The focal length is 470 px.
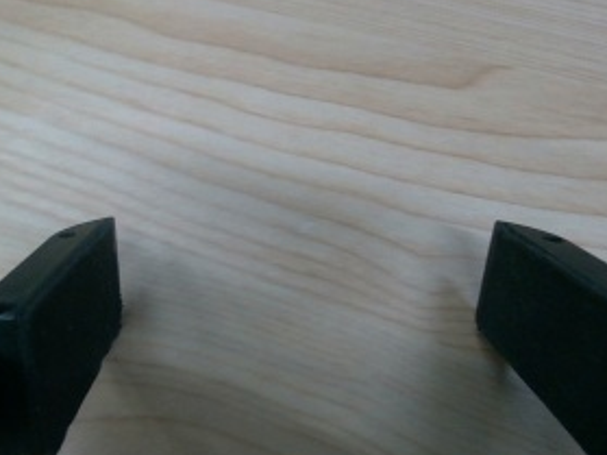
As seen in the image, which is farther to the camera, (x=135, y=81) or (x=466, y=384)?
(x=135, y=81)

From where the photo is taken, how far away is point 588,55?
14.7 cm

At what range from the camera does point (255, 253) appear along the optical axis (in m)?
0.109

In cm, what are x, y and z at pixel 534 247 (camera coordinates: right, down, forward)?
(3.7, 0.3, 8.1)

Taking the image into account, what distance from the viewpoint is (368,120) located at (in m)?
0.129

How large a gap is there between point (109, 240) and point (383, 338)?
0.196ft

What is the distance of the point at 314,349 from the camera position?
10.1cm

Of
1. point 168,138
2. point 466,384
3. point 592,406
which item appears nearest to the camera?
point 592,406

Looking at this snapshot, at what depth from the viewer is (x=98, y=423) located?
0.090 meters

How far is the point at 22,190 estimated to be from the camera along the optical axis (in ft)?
0.364

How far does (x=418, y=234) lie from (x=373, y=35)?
6.6 cm

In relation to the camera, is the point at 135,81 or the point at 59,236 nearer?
the point at 59,236

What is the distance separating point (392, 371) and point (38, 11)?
14.6cm

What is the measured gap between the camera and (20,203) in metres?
0.109

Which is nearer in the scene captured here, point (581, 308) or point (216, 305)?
point (581, 308)

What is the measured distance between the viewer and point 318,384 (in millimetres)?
98

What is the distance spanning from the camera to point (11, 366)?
0.057m

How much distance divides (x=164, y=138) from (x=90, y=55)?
3.9cm

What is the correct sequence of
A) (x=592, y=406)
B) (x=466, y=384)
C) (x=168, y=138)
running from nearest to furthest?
(x=592, y=406)
(x=466, y=384)
(x=168, y=138)

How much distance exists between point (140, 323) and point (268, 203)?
41 millimetres

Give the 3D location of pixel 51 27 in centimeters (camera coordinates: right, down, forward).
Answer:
(-7.7, -6.2, 13.7)

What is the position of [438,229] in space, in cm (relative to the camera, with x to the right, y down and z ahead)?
(3.2, 0.0, 11.6)

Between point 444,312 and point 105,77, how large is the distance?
4.28 inches
